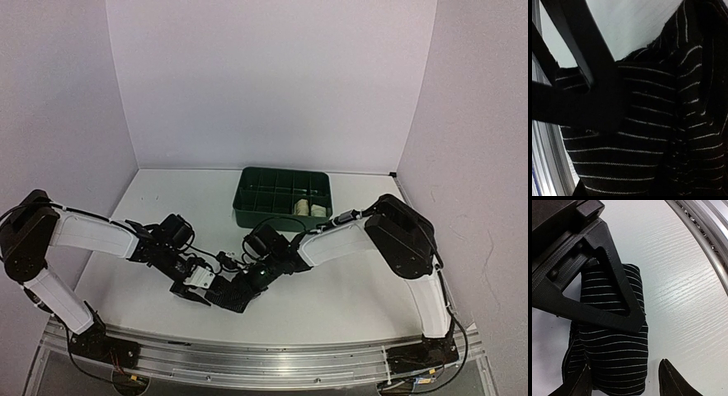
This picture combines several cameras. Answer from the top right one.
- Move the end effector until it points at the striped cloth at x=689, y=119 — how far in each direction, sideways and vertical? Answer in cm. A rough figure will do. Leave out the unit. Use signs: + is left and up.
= [-3, 4]
